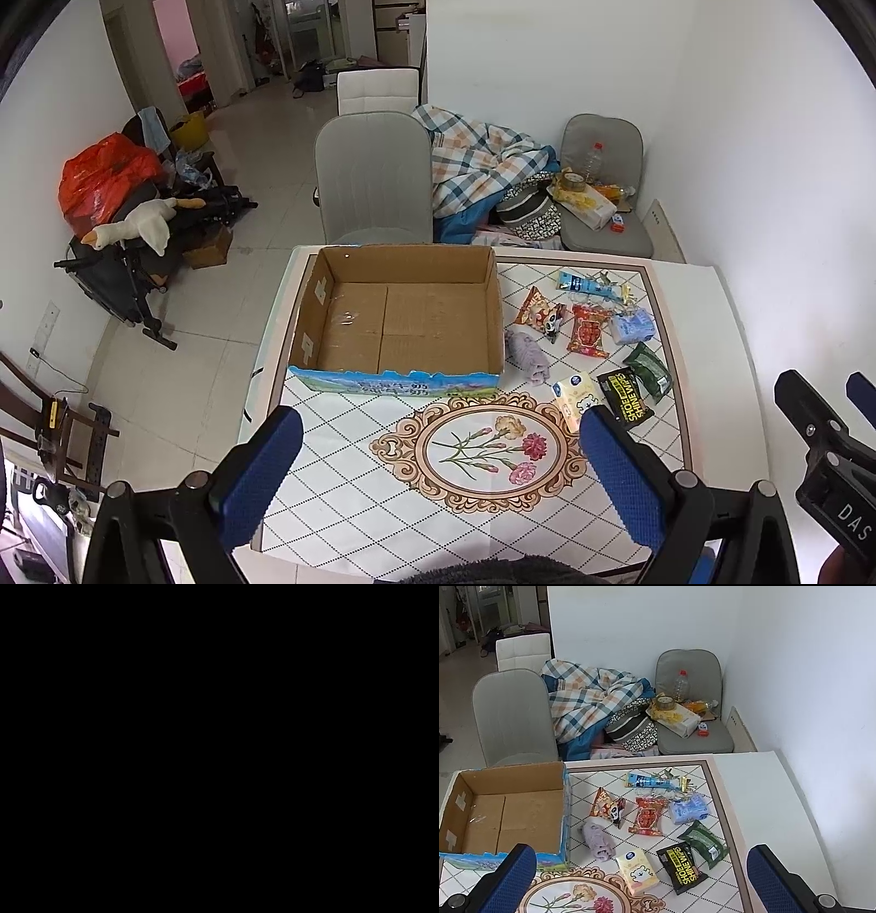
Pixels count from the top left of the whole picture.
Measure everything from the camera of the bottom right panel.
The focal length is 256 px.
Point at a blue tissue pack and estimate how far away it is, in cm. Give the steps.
Location: (688, 809)
Endpoints: (670, 814), (708, 803)
Size in pixels = sqrt((708 - 670)^2 + (814 - 803)^2) = 40 px
Actual size ≈ 10.4 cm
Depth = focal length * actual size / size in pixels = 256 * 10.4 / 40 = 66.6 cm
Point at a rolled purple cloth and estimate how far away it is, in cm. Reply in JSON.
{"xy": [597, 840], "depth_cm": 61.6}
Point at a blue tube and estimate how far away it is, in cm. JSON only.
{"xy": [643, 780], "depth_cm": 72.3}
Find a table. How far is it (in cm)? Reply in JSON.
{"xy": [788, 790], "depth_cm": 74.5}
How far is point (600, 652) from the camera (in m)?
1.275
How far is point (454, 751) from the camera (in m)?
1.781
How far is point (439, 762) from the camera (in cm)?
169.9
